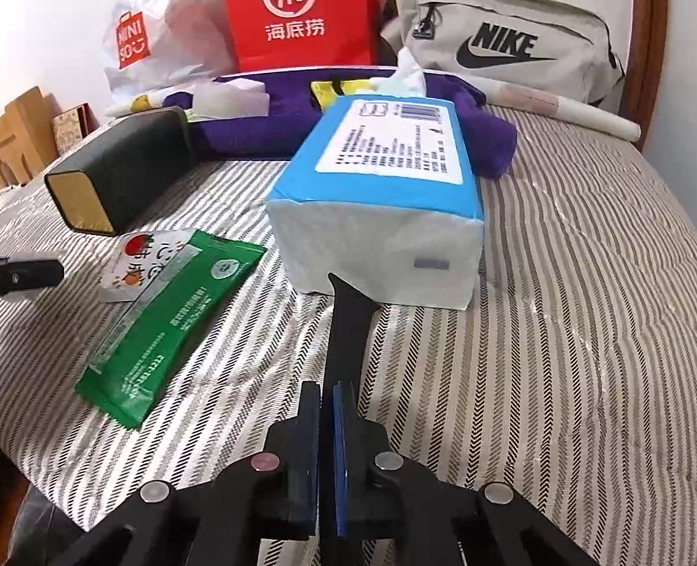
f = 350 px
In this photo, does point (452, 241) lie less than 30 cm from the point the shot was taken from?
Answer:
yes
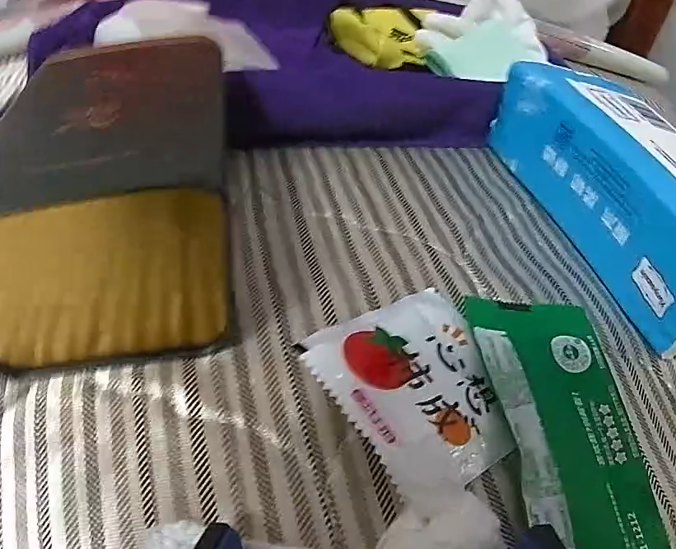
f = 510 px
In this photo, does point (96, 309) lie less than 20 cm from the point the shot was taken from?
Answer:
yes
